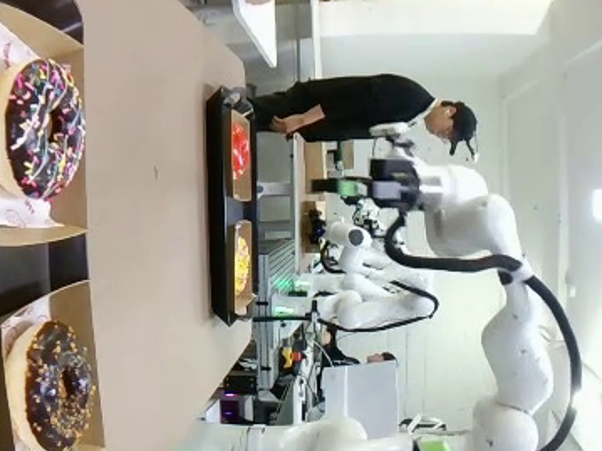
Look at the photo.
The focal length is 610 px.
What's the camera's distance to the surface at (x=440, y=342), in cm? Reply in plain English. In this image, the depth of the surface at (x=440, y=342) is roughly 443.6 cm.
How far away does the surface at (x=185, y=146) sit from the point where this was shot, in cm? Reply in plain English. From where the picture was taken, the surface at (x=185, y=146) is about 85.4 cm away.
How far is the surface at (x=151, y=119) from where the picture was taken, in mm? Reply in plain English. The surface at (x=151, y=119) has a depth from the camera of 718 mm.
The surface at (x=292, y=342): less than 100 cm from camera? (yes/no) No.
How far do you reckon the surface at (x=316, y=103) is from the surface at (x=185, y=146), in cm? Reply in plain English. Straight-line distance, the surface at (x=316, y=103) to the surface at (x=185, y=146): 203.5 cm.
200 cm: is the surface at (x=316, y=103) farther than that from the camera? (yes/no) Yes.
